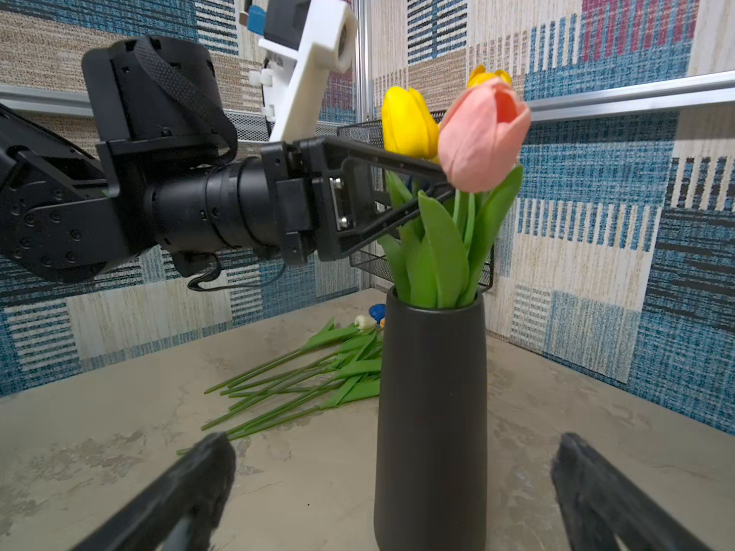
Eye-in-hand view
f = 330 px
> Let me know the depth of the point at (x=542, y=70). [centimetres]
50.8 cm
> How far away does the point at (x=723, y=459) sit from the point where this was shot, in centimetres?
35.1 cm
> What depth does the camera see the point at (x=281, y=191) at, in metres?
0.183 m
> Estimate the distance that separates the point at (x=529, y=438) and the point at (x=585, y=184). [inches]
14.4 in
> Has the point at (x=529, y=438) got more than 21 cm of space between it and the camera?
yep
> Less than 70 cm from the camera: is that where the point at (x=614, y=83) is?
yep
